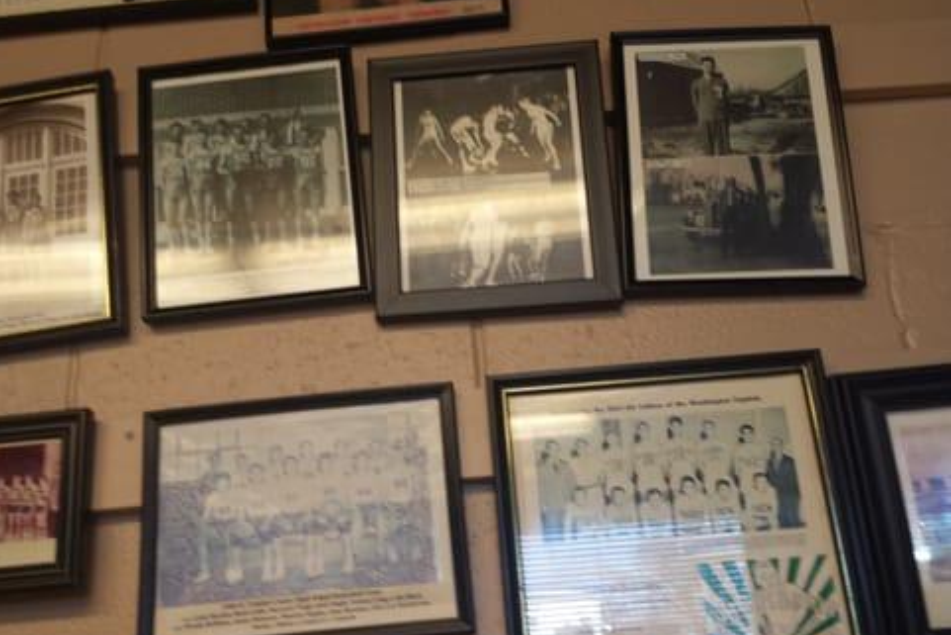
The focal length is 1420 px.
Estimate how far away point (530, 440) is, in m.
1.380
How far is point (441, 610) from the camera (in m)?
1.333
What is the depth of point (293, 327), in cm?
145.5
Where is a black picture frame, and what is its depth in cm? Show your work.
Position in the image: (297, 527)
Edge pixels: (143, 574), (459, 487)
Apparent size = √((459 − 143)² + (574 − 487)²) = 328 px
True size ≈ 31.3 cm
Depth = focal length × true size ÷ apparent size = 1420 × 31.3 ÷ 328 = 135.5 cm
